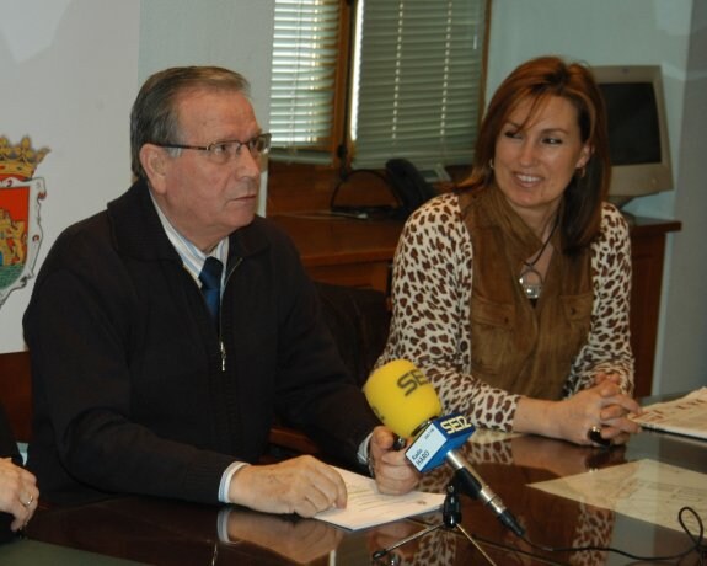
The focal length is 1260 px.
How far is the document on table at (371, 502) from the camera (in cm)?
204.7
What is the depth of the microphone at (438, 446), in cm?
201.0
